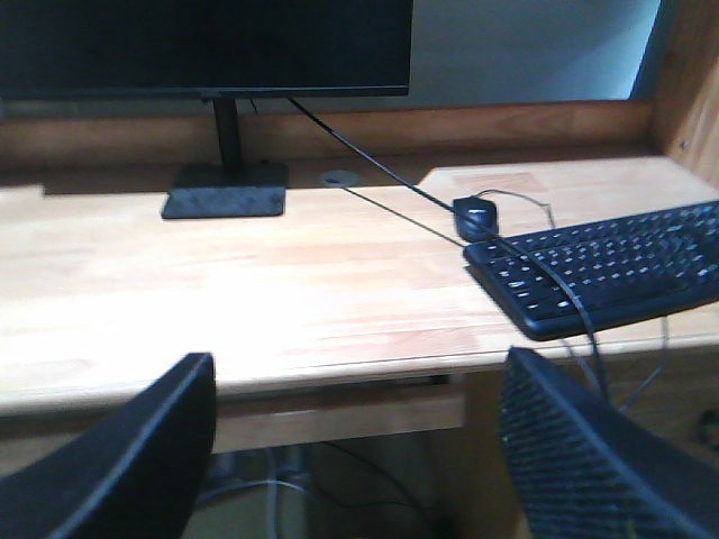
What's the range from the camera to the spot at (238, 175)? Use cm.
89.2 cm
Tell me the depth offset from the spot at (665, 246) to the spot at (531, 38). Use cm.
70.5 cm
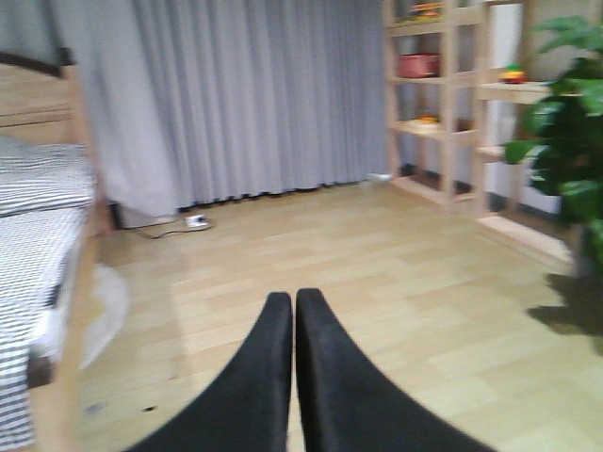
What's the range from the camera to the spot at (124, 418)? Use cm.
142.4 cm
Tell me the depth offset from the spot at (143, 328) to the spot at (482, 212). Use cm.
72.0 cm
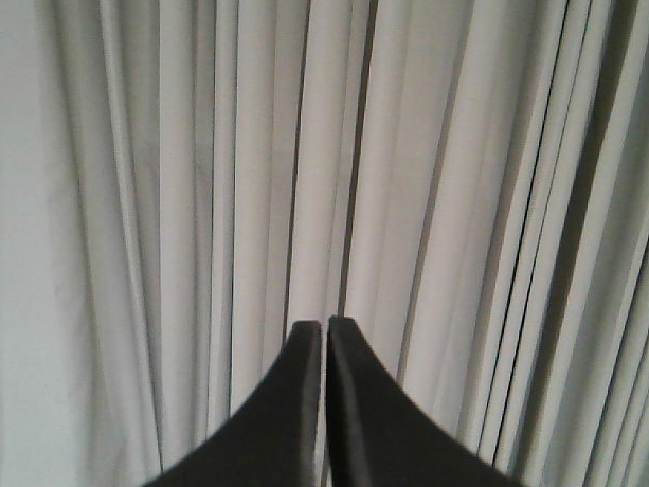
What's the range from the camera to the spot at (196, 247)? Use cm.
98.7 cm
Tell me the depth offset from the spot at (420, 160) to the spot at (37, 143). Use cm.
-12.8 cm
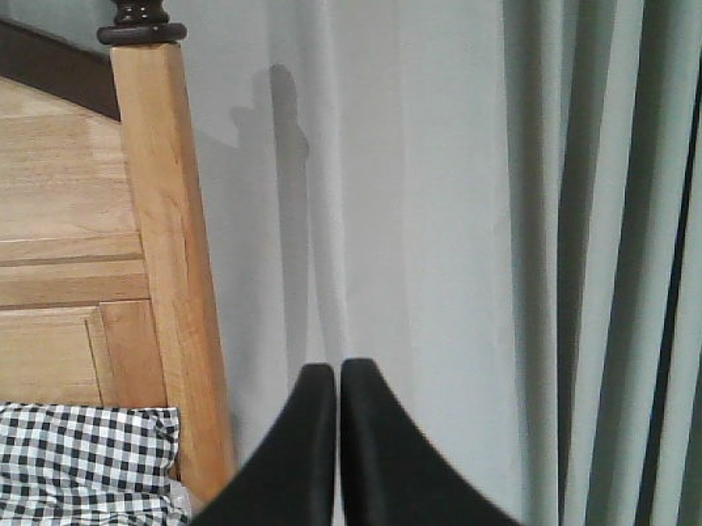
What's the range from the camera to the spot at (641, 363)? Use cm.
101.2 cm
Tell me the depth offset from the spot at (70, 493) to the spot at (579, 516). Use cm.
34.2 cm
